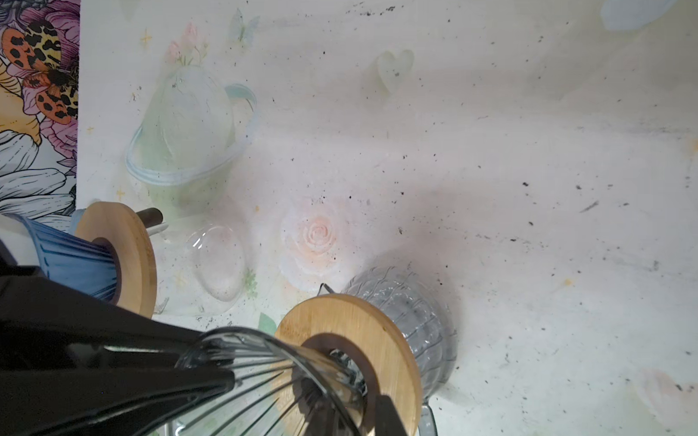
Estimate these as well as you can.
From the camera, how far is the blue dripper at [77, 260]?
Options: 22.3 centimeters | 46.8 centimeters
22.3 centimeters
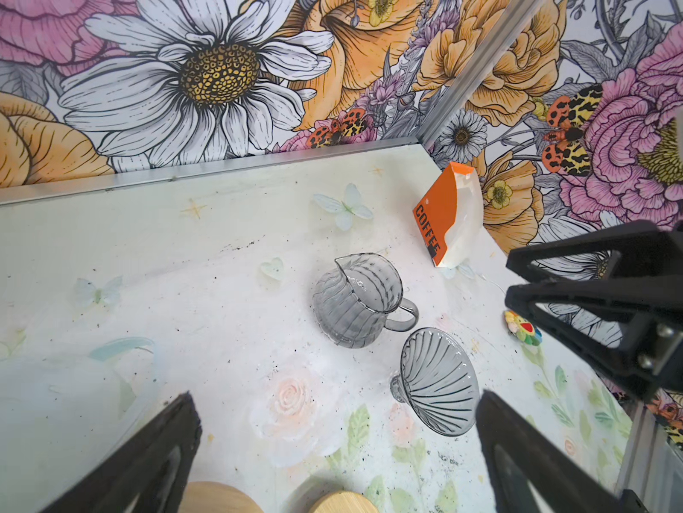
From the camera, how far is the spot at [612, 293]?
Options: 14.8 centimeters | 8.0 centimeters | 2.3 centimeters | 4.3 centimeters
14.8 centimeters
